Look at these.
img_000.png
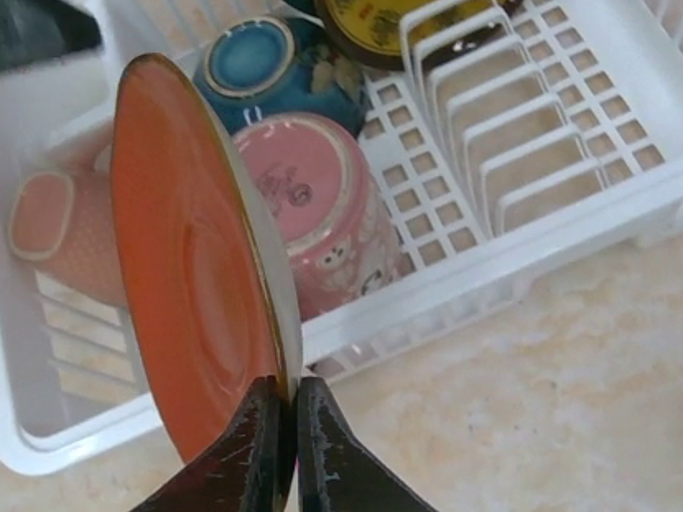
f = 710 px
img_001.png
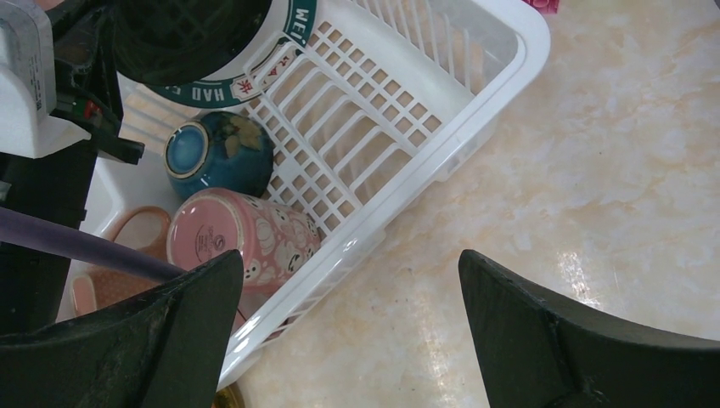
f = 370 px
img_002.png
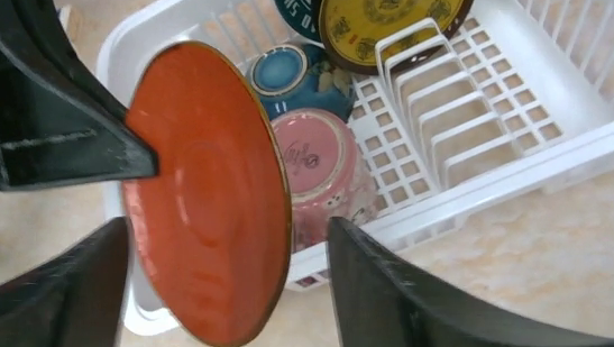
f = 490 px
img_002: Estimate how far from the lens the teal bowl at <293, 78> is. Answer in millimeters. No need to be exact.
Approx. 467 mm
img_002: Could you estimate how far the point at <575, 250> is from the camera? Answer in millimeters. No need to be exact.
Approx. 420 mm
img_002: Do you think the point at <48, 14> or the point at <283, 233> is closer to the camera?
The point at <283, 233>
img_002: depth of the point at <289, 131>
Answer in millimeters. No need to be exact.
Approx. 387 mm
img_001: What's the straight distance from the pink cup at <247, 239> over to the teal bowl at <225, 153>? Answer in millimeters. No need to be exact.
Approx. 134 mm
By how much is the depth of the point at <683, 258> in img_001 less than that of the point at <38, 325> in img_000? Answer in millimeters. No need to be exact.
79 mm
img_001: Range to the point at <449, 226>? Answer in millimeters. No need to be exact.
Approx. 349 mm
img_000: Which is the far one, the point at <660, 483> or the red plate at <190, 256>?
The point at <660, 483>
